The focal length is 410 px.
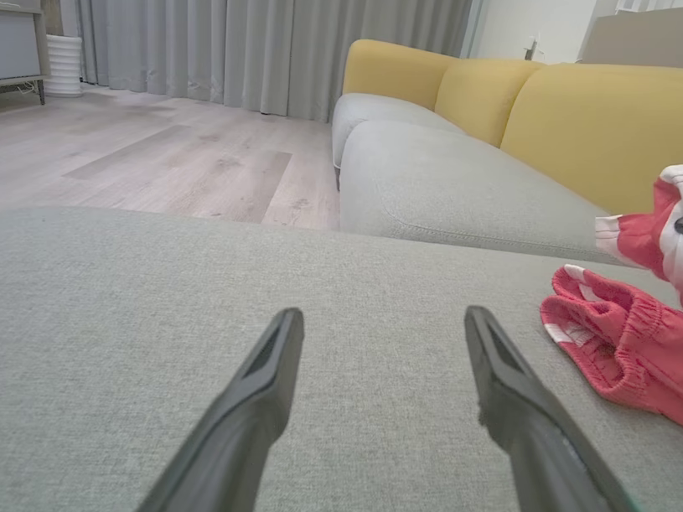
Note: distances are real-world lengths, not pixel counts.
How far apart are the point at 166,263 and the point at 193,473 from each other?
0.960 ft

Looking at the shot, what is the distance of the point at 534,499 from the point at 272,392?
0.166 feet

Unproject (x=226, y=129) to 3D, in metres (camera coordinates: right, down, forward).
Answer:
(-0.700, -0.778, 2.662)

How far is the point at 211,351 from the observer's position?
23.9 centimetres

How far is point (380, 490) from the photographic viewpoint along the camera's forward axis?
0.173m

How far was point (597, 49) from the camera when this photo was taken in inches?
61.57

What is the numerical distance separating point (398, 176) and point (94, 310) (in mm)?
646

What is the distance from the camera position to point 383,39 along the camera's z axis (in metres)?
3.345

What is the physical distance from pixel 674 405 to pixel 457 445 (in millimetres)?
142

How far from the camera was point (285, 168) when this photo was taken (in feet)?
6.807

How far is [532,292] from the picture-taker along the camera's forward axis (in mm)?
351

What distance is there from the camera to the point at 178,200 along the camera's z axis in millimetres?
1474

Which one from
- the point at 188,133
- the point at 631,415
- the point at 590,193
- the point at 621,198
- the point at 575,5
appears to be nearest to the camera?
the point at 631,415

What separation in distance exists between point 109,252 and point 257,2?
3.486 m

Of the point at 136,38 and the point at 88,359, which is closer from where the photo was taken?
the point at 88,359

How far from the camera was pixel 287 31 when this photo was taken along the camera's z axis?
3315mm

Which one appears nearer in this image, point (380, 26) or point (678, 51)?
point (678, 51)

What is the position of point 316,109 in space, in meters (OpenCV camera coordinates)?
(-0.201, -1.227, 3.564)

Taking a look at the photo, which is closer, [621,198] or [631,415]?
[631,415]

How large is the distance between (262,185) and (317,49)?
2.102m

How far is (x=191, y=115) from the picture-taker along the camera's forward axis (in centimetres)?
291.7

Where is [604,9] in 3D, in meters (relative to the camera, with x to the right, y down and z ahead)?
(1.051, -0.993, 1.581)

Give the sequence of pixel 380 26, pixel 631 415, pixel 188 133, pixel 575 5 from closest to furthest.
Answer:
1. pixel 631 415
2. pixel 575 5
3. pixel 188 133
4. pixel 380 26
